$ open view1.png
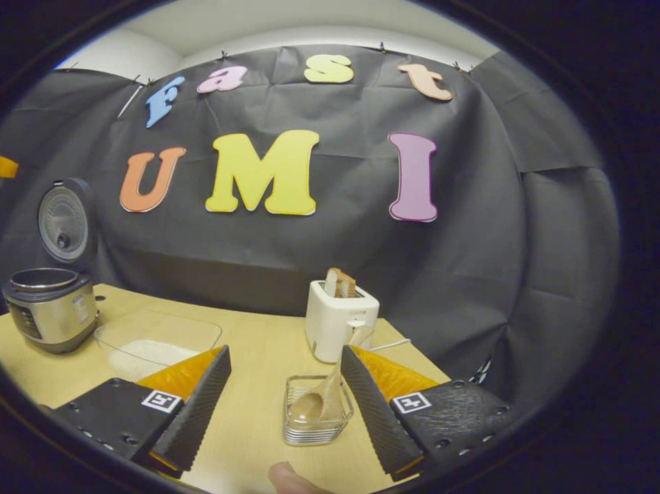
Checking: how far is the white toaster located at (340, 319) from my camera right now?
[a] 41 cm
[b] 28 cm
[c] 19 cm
a
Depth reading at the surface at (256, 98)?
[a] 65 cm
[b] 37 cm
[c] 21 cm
a
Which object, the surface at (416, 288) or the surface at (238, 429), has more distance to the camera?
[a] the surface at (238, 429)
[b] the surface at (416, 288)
b
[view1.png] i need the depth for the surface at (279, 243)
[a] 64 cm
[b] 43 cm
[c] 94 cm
a
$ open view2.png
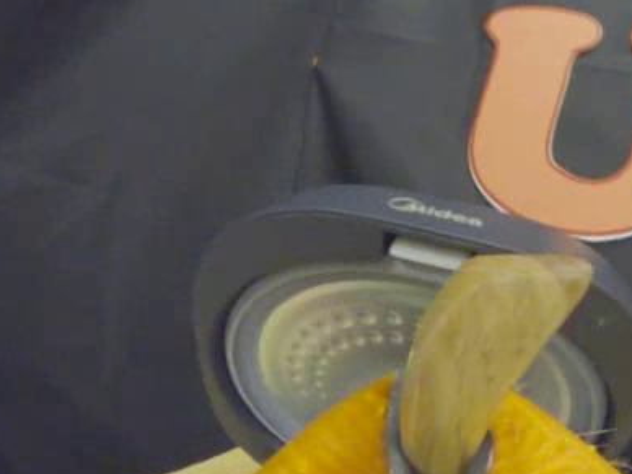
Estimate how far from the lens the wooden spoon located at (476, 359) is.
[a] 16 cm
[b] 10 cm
b
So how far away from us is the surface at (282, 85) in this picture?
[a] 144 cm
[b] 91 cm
b
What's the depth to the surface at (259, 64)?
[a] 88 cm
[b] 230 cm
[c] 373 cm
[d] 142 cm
a
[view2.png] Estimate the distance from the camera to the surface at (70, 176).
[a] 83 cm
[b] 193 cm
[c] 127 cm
a
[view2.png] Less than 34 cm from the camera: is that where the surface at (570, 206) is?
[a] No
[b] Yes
a
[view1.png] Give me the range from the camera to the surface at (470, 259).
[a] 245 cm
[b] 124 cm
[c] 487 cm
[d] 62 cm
d
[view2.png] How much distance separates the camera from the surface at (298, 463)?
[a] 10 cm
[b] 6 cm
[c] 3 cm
a
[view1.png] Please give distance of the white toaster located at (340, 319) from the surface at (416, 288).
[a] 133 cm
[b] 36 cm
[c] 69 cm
b
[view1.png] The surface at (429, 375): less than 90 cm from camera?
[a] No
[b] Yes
b
